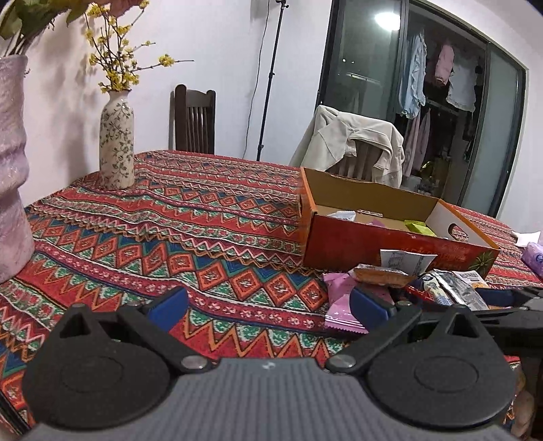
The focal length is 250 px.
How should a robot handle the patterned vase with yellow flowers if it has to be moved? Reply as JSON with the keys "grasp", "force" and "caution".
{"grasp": "around the body of the vase, not the stems", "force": "gentle but secure", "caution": "keep it upright and move slowly, as it may be breakable and top-heavy"}
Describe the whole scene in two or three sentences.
A table with a dark, red-bordered patterned cloth stands in a room with white walls, and an open reddish-brown container with compartments sits on it near several small packets. Behind it are a dark wooden chair, a vase of yellow flowers and a mirrored wardrobe with hanging clothes. Black gripper parts show along the bottom of the view.
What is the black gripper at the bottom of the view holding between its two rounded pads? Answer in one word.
Nothing
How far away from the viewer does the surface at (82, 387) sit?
38 mm
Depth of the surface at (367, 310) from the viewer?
111 mm
